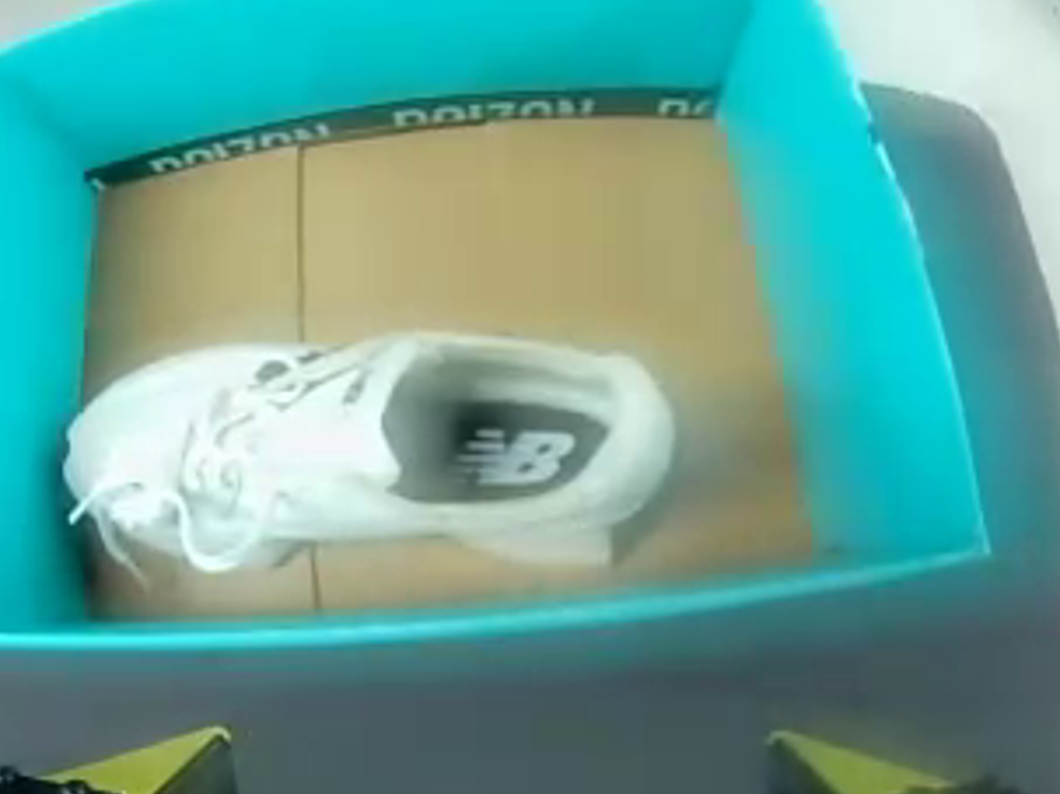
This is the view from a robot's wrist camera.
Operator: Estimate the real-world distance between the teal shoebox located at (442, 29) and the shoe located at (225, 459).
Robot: 23.3 centimeters.
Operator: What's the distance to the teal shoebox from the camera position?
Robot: 31.8 centimeters.
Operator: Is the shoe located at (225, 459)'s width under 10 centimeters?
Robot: Yes.
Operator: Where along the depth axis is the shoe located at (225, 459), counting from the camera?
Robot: 27.9 centimeters.
